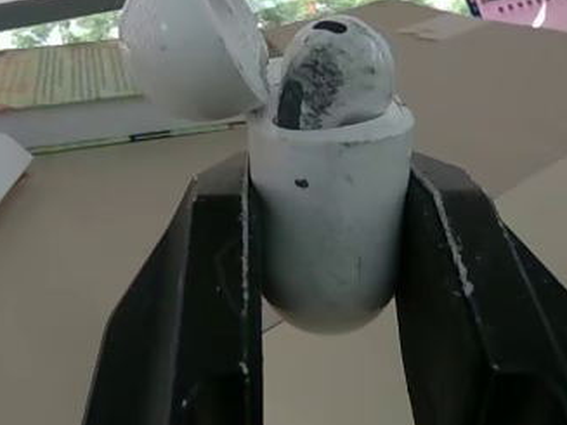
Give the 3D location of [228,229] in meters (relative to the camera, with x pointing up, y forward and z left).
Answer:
(-0.002, 0.075, 0.006)

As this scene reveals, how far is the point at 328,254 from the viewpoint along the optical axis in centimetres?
8.1

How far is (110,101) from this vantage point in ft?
1.443

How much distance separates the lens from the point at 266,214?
0.082 metres

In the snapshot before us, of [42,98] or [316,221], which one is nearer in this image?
[316,221]

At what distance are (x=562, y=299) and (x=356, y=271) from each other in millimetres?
23

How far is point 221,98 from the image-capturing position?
0.079 m

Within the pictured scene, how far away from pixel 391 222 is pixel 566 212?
1.008 ft

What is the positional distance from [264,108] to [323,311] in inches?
1.01

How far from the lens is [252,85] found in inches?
3.07

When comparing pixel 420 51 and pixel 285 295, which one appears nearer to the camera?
pixel 285 295

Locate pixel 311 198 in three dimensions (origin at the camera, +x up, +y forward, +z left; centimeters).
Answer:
(0.2, 7.9, -0.3)

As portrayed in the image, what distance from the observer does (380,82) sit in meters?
0.080

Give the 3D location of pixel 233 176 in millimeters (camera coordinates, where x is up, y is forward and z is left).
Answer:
(5, 85, 6)

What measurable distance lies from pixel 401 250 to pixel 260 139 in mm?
22

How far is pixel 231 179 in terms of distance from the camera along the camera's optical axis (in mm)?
85

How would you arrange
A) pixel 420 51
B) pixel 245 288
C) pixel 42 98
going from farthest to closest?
1. pixel 420 51
2. pixel 42 98
3. pixel 245 288

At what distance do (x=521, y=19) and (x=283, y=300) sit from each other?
3.333 ft

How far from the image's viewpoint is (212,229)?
2.95 inches

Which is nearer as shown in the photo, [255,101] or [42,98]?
[255,101]

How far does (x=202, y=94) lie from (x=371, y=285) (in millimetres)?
31

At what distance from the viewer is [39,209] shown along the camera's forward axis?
37.9 cm

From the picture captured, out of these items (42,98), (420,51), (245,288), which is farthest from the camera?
(420,51)
